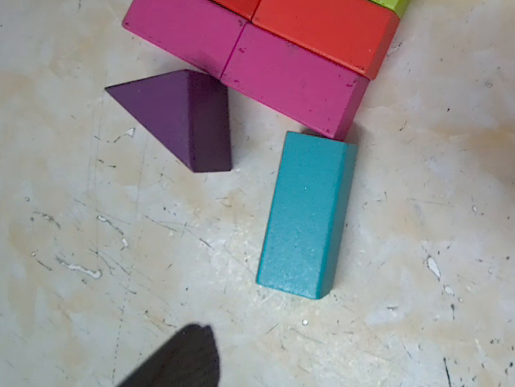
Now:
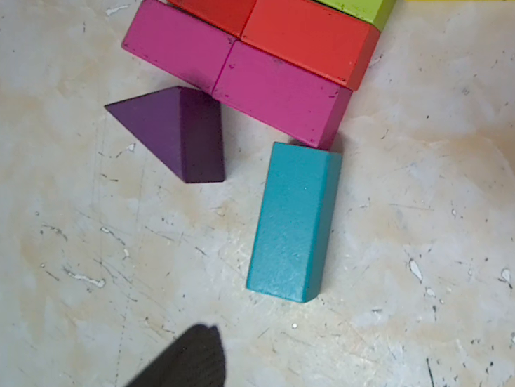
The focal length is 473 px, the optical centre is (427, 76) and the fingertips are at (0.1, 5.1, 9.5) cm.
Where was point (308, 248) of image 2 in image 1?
[322, 242]
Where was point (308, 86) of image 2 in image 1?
[324, 73]
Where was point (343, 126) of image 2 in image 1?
[359, 117]
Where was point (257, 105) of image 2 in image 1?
[269, 92]
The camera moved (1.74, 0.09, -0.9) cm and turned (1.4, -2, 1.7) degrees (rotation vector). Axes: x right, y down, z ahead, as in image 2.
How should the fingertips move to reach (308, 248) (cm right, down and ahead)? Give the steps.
Match in image 1: (322, 242)
Lens distortion: small
Without the rotation = (322, 242) rotated by (-1.4, 2, -1.7) degrees = (343, 257)
Parallax in x = 343 − 308 = 35 px
Pixels from centre = 343 − 427 = -84 px
Depth = (focal length × move right − pixels from centre × move ahead) ÷ parallax = (473 × 1.74 − (-84) × (-0.9)) ÷ 35 = (823.02 − 75.6) ÷ 35 = 747.42 ÷ 35 = 21.4 cm
Right of the camera ≈ -5.4 cm
Down from the camera ≈ 7.2 cm
From the fingertips = (right, down, depth) − fingertips = (-5.4, 7.2, 21.4) − (0.1, 5.1, 9.5) = (-5.5, 2.1, 11.9) cm
Between the fingers? no
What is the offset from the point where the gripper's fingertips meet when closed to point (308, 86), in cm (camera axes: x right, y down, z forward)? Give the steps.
Match in image 1: (324, 73)
Lens distortion: small
Without the rotation = (324, 73) rotated by (-1.4, 2, -1.7) degrees = (341, 87)
Parallax in x = 341 − 308 = 33 px
Pixels from centre = 341 − 427 = -86 px
Depth = (focal length × move right − pixels from centre × move ahead) ÷ parallax = (473 × 1.74 − (-86) × (-0.9)) ÷ 33 = (823.02 − 77.4) ÷ 33 = 745.62 ÷ 33 = 22.6 cm
Right of the camera = (x − centre x) × depth ÷ focal length = (308 − 427) × 22.6 ÷ 473 = -5.7 cm
Down from the camera = (y − centre y) × depth ÷ focal length = (86 − 76) × 22.6 ÷ 473 = 0.5 cm
From the fingertips = (right, down, depth) − fingertips = (-5.7, 0.5, 22.6) − (0.1, 5.1, 9.5) = (-5.8, -4.6, 13.1) cm
Between the fingers? no
